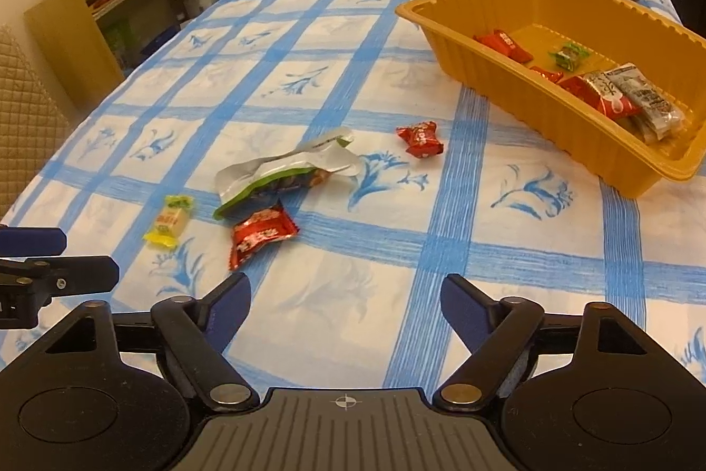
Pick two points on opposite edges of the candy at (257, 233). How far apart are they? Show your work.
True size ≈ 4.4 cm
Edge pixels: (232, 248), (288, 216)
Apparent size = sqrt((288 - 232)^2 + (248 - 216)^2) = 64 px
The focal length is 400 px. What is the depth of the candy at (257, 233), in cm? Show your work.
Depth = focal length * true size / apparent size = 400 * 4.4 / 64 = 27.5 cm
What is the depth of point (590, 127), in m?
0.21
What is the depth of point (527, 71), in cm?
23.4
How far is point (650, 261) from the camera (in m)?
0.19
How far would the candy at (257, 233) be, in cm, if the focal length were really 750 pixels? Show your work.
Depth = focal length * true size / apparent size = 750 * 4.4 / 64 = 51.6 cm
